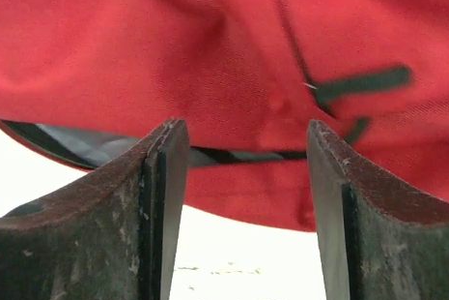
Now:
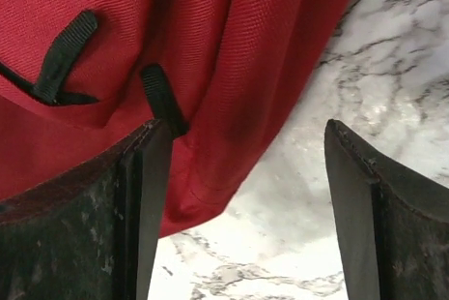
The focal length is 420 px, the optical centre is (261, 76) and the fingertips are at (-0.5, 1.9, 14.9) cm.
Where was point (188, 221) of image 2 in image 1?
[310, 226]
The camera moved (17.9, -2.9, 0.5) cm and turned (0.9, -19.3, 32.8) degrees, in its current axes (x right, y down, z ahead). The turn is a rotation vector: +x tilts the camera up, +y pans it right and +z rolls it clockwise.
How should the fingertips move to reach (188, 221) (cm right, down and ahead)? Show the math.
Match in image 1: (310, 226)
Lens distortion: small
Corrected for the turn = (310, 226) rotated by (-0.9, 19.3, -32.8) degrees = (549, 153)
Shift in x = 549 − 188 = 361 px
Pixels from centre = 549 − 261 = 288 px
Depth = (focal length × move right − pixels from centre × move ahead) / shift = (420 × 17.9 − 288 × 0.5) / 361 = (7518 − 144) / 361 = 7374 / 361 = 20.4 cm
Right of the camera = (x − centre x) × depth / focal length = (188 − 261) × 20.4 / 420 = -3.5 cm
Down from the camera = (y − centre y) × depth / focal length = (221 − 76) × 20.4 / 420 = 7.0 cm
From the fingertips = (right, down, depth) − fingertips = (-3.5, 7.0, 20.4) − (-0.5, 1.9, 14.9) = (-3.0, 5.1, 5.5) cm
Between the fingers? no
